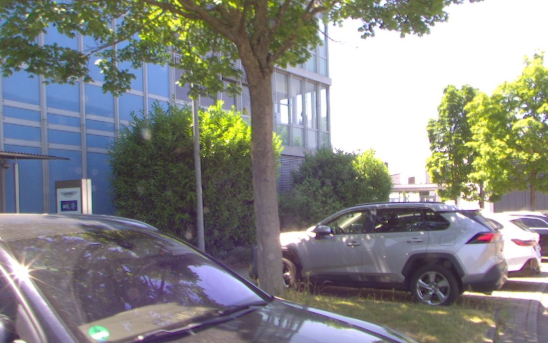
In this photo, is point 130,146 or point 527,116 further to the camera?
point 527,116

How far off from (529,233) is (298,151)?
1367cm

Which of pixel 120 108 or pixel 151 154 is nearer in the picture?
pixel 151 154

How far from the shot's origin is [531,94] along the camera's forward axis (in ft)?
75.6

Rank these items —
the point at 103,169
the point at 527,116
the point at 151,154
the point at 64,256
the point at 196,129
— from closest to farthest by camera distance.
the point at 64,256, the point at 196,129, the point at 151,154, the point at 103,169, the point at 527,116

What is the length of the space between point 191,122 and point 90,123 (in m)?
3.95

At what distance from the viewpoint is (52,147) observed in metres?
12.7

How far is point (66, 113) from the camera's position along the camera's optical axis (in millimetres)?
13169

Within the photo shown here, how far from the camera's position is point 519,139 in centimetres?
2247

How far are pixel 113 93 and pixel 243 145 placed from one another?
566cm

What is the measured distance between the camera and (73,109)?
13.4 meters

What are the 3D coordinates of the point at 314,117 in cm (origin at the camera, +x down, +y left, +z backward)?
(-273, -209, -2628)

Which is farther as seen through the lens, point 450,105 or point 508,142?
point 450,105

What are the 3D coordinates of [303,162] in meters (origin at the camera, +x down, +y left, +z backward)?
(-0.33, -1.16, -20.01)

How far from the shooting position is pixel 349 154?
65.6 feet

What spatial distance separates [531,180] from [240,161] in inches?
649

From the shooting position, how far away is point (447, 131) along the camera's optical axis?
2816cm

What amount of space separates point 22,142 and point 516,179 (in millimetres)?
22165

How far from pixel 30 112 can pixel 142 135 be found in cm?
292

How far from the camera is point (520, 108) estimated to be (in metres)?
22.9

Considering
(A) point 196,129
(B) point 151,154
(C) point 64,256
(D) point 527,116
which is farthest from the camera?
(D) point 527,116

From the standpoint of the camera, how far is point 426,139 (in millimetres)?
29400

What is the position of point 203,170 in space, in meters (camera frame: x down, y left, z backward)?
(-0.01, 1.68, -11.58)
